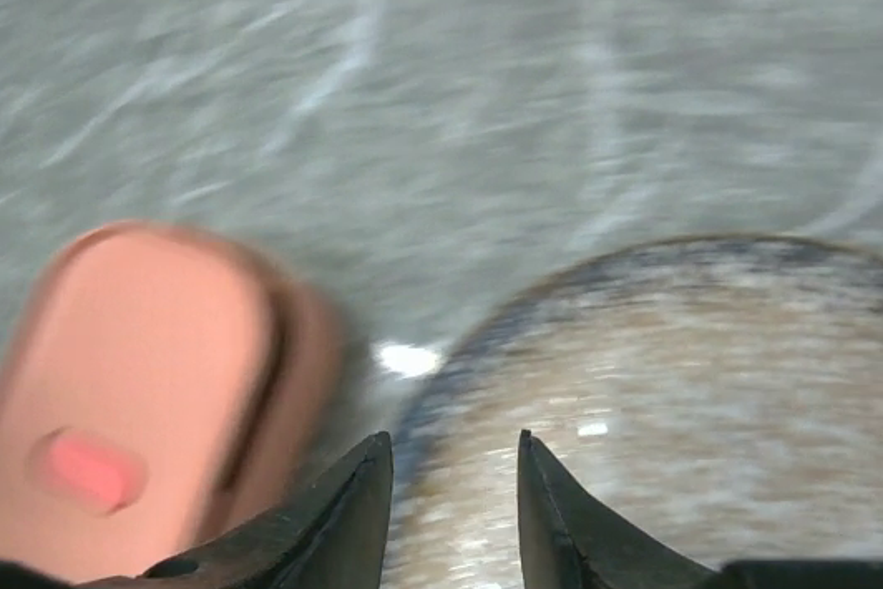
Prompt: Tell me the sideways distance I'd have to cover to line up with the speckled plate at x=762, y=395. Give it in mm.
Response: right by 111

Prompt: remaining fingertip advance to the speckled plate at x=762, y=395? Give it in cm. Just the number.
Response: 6.6

